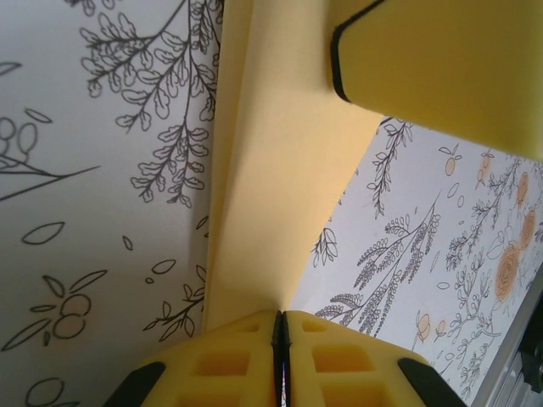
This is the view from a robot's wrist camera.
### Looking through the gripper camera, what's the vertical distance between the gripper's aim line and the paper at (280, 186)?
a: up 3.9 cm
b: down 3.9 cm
a: up 3.9 cm

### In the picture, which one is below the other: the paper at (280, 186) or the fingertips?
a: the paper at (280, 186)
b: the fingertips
b: the fingertips

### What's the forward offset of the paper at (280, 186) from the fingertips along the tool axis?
0.7 cm

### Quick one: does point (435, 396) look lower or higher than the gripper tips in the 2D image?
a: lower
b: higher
a: lower

